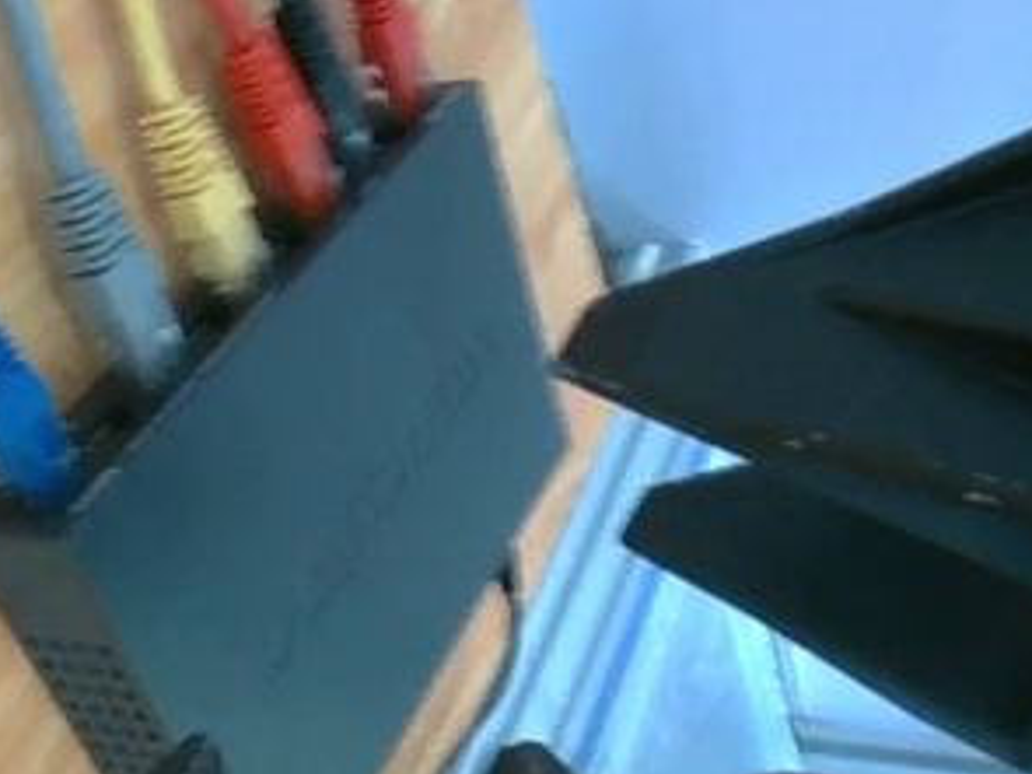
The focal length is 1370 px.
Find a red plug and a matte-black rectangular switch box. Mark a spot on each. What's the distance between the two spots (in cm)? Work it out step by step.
Red plug: pixel (281, 127), depth ≈ 25.4 cm
Matte-black rectangular switch box: pixel (264, 569), depth ≈ 24.5 cm
Difference in the image plane ≈ 8.2 cm
Depth difference = 25.4 - 24.5 = 0.9 cm
Straight-line distance = √(difference in the image plane² + depth difference²) = √(8.2² + 0.9²) = 8.2 cm
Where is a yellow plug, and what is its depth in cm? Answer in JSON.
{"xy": [194, 173], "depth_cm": 23.5}
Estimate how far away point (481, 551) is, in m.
0.316
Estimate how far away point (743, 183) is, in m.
0.472
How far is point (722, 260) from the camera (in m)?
0.183
